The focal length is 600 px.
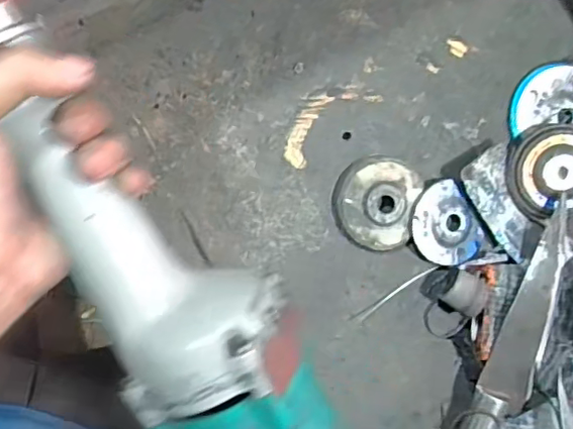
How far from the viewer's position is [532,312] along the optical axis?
0.528 meters

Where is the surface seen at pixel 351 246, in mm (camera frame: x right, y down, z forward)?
(57, 29, 529)

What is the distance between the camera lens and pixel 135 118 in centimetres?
50.2

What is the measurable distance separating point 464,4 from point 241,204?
26.5 cm

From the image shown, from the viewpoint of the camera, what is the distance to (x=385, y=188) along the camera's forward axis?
51.9 cm

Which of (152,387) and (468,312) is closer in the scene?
(152,387)

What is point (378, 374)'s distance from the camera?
548 mm

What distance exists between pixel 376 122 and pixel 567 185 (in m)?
0.174

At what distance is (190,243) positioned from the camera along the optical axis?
0.511 meters

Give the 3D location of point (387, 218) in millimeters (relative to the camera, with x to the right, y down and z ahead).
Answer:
(88, 4, 520)

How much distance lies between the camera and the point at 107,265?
281 millimetres

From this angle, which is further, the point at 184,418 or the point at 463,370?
the point at 463,370

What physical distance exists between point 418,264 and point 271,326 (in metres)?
0.285

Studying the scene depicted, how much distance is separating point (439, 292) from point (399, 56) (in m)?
0.213

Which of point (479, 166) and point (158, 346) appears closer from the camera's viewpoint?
point (158, 346)

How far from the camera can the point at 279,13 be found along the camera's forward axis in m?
0.509

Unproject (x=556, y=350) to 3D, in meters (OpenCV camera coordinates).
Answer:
(0.242, 0.123, 0.535)

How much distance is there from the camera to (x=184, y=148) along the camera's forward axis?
0.508 metres

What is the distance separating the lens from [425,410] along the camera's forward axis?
55.4 centimetres

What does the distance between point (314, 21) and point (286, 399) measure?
337 mm

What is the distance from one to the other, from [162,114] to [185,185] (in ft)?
0.205
